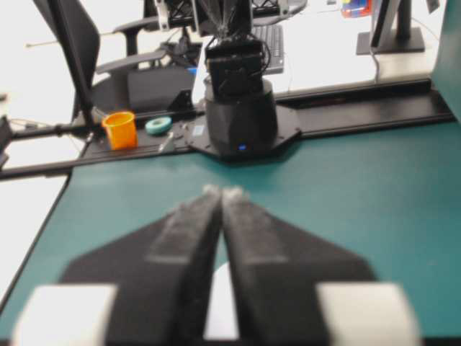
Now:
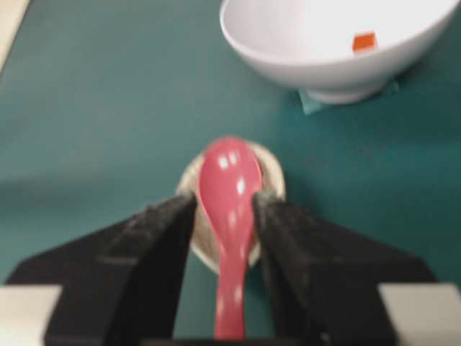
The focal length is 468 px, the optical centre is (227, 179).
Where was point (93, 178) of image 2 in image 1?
out of view
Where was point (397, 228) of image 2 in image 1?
out of view
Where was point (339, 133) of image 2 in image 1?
out of view
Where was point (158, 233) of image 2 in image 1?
on the gripper
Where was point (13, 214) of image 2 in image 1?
out of view
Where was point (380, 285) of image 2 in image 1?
on the gripper
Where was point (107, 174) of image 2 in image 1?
out of view
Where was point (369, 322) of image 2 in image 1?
on the gripper
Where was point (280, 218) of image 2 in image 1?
on the gripper
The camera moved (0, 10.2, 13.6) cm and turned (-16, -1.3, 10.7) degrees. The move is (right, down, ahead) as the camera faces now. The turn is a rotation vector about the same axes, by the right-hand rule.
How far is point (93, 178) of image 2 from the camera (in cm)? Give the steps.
Match in image 1: out of view, so can't triangulate
Depth: about 35.6 cm
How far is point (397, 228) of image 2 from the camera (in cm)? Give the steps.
Match in image 1: out of view, so can't triangulate
Depth: about 25.4 cm
